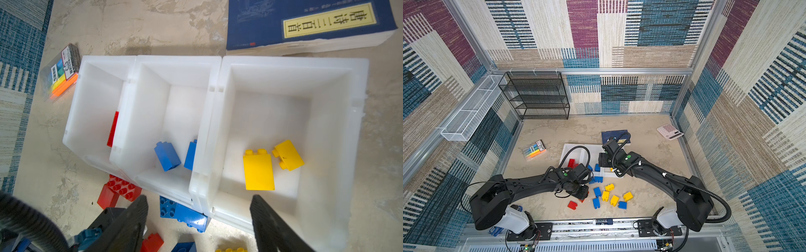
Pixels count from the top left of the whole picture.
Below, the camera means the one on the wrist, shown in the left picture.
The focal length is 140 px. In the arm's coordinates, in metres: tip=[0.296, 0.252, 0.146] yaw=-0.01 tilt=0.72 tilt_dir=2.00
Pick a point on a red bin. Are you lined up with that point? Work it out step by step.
Red bin: pixel (96, 59)
Spot straight below the gripper: (227, 174)
Error right in the picture ~ -0.190 m
Error up in the picture ~ 0.168 m
Picture right, in the arm's axes = (cos(yaw), sin(yaw)) = (cos(-0.01), sin(-0.01)) = (1.000, -0.010)
Picture up, in the arm's axes = (-sin(yaw), cos(yaw)) = (0.010, 1.000)
Move = error right * picture right + error up * picture up = -0.190 * (1.000, -0.010) + 0.168 * (0.010, 1.000) = (-0.188, 0.170) m
Goal = tip + move = (0.296, 0.252) + (-0.188, 0.170) = (0.108, 0.422) m
Length of the move = sqrt((-0.188)**2 + 0.170**2) = 0.253 m
Lined up (within 0.02 m)? 0.253 >= 0.02, so no
